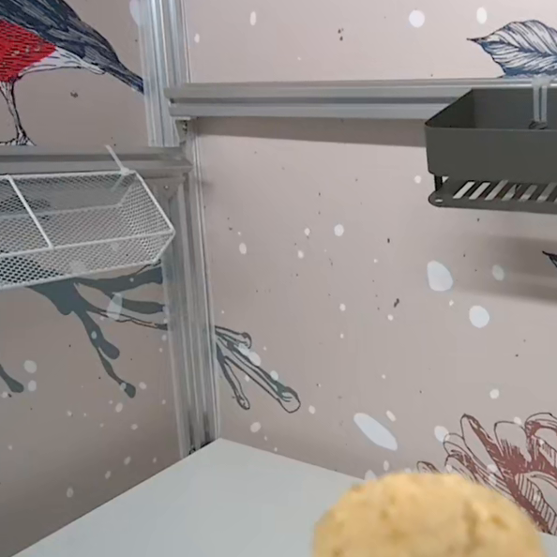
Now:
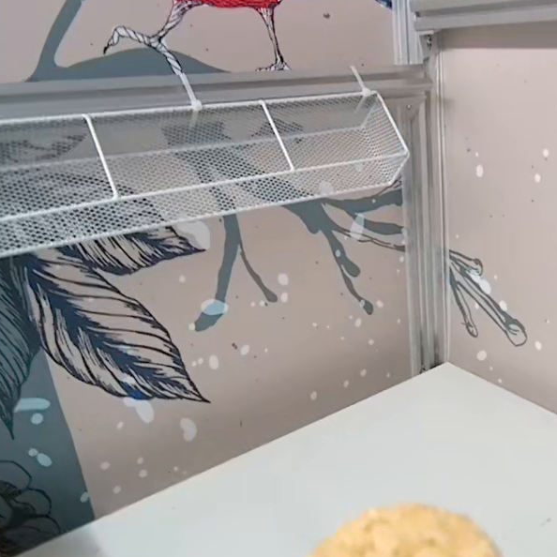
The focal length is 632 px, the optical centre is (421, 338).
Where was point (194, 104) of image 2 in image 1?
out of view
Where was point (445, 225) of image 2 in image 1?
[210, 301]
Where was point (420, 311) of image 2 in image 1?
[187, 390]
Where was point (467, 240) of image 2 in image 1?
[233, 315]
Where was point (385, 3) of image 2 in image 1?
[137, 87]
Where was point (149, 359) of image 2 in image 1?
out of view
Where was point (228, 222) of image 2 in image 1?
out of view
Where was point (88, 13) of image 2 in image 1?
out of view
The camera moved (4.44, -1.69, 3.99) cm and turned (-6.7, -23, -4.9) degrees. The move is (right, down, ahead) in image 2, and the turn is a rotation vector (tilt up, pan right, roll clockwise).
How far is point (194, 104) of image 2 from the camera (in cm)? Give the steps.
Same point in image 1: out of view, so can't triangulate
Depth ~ 56.8 cm
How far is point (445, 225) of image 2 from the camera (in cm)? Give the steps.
Same point in image 1: (210, 301)
Lens distortion: small, but non-square pixels can throw off triangulation
Depth ~ 83.8 cm
